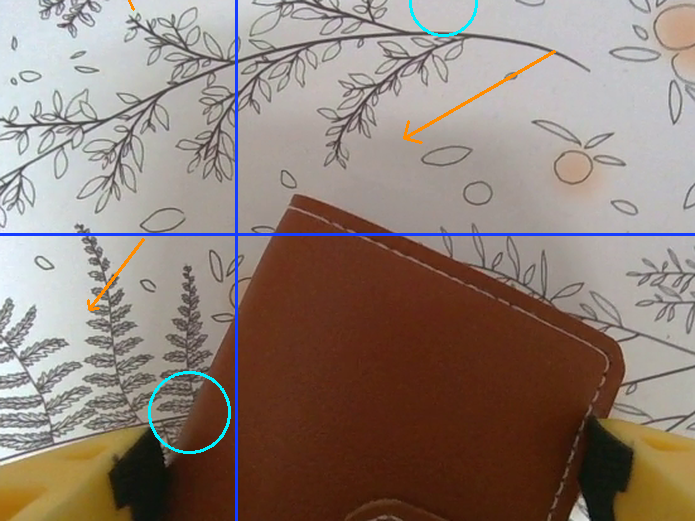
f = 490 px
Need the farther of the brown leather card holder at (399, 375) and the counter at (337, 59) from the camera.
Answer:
counter
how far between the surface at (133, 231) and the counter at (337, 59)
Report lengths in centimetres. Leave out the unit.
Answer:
6.2
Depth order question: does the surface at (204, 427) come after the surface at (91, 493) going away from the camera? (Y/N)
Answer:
Y
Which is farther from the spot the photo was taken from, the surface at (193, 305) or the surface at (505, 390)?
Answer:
surface at (193, 305)
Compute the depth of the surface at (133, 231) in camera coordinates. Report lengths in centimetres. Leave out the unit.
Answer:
11.5
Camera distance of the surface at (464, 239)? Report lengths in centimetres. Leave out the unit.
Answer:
10.9
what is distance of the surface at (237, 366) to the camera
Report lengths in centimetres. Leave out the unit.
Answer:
9.3
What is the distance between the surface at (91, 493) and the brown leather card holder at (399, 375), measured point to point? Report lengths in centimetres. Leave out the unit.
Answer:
5.1
